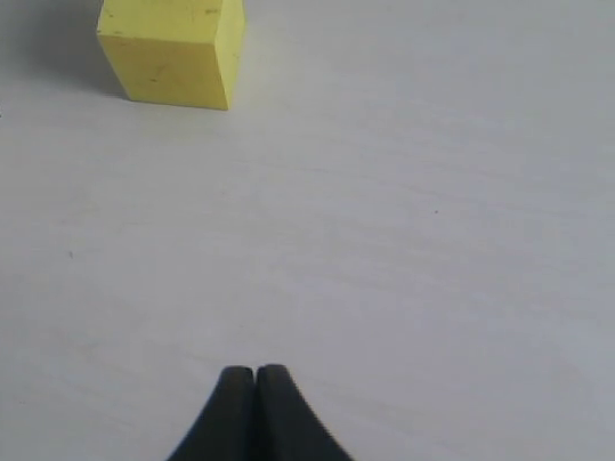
Prompt: What is the lateral distance, with direction, from the gripper tips to the yellow cube (centimeters)? A rough figure will do. Return JSON. Count right as positive.
Response: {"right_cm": -4}

Prompt: Give the depth of the yellow cube relative to the camera. Use centimeters. A rough figure will do. Return JSON.
Response: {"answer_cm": 28}

Prompt: Do the fingers need to come up or go down in the wrist cam's view to aim at the yellow cube? Return JSON.
Response: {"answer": "up"}

